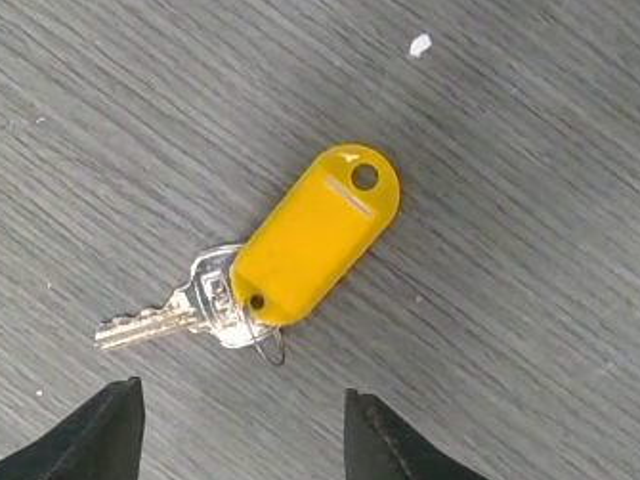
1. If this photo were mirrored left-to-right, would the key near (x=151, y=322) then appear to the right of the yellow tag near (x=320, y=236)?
yes
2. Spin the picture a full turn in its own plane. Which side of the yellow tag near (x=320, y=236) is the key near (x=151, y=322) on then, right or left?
left
